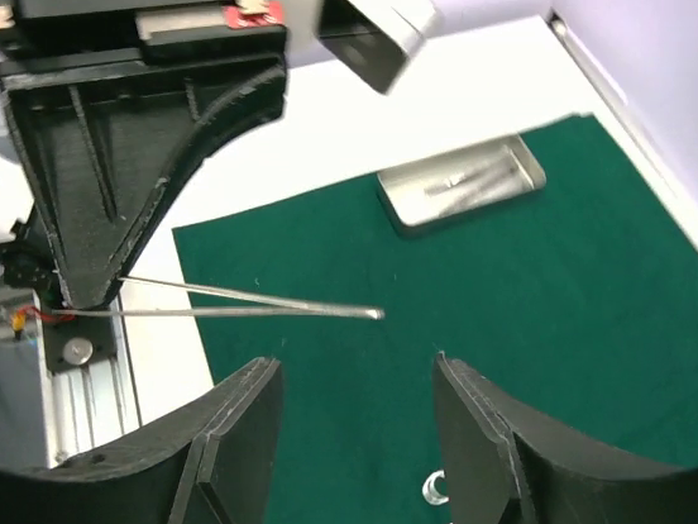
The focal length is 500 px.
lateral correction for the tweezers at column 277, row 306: Left
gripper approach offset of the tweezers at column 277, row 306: 27 cm
